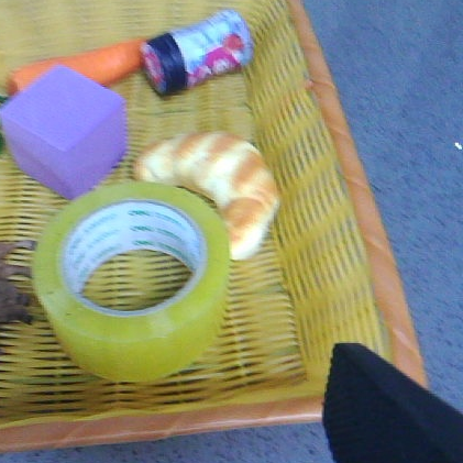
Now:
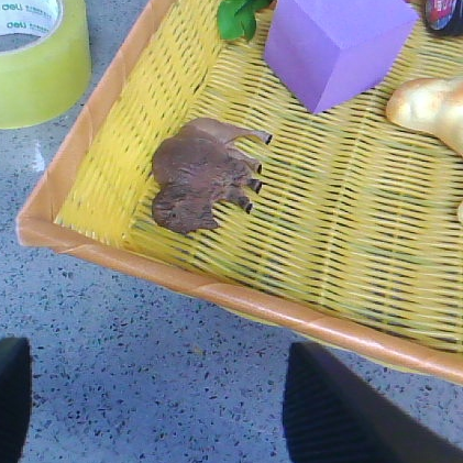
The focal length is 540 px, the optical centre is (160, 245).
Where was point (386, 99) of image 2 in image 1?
[134, 168]
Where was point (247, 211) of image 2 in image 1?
[29, 323]
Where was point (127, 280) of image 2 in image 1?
out of view
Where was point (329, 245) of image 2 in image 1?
hidden
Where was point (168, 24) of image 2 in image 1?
out of view
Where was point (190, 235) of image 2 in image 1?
out of view
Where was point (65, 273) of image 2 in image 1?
out of view
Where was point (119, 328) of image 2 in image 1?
out of view
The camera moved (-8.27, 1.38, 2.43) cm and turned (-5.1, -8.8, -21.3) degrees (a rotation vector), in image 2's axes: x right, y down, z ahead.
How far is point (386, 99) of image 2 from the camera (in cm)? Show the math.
Match in image 1: (134, 168)
Lens distortion: small
Without the rotation = (134, 168) rotated by (5.1, 8.8, 21.3) degrees = (255, 130)
Parallax in x = 255 - 386 = -131 px
Pixels from centre = 255 - 160 = 95 px
Depth = (focal length * move right - pixels from centre * move ahead) / parallax = (540 * (-8.27) - 95 * 2.43) / (-131) = (-4465.8 - 230.85) / (-131) = -4696.65 / (-131) = 35.9 cm
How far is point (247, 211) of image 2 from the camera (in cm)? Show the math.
Match in image 1: (29, 323)
Lens distortion: small
Without the rotation = (29, 323) rotated by (5.1, 8.8, 21.3) degrees = (103, 238)
Parallax in x = 103 - 247 = -144 px
Pixels from centre = 103 - 160 = -57 px
Depth = (focal length * move right - pixels from centre * move ahead) / parallax = (540 * (-8.27) - (-57) * 2.43) / (-144) = (-4465.8 - (-138.51)) / (-144) = -4327.29 / (-144) = 30.1 cm
